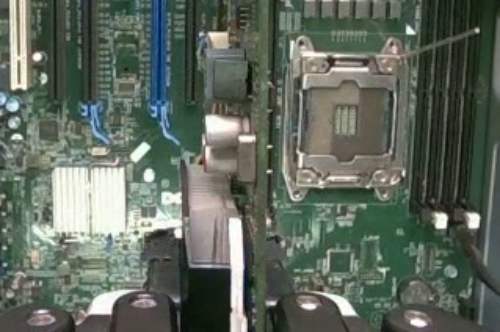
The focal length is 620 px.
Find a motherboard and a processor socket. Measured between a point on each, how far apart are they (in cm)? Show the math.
Motherboard: pixel (121, 33), depth ≈ 37.1 cm
Processor socket: pixel (344, 99), depth ≈ 37.8 cm
Difference across the image ≈ 14.1 cm
Depth difference = 37.8 - 37.1 = 0.7 cm
Total distance = sqrt(difference across the image^2 + depth difference^2) = sqrt(14.1^2 + 0.7^2) = 14.1 cm
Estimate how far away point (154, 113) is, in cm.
37.4
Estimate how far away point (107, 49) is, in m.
0.37
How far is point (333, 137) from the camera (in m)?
0.38
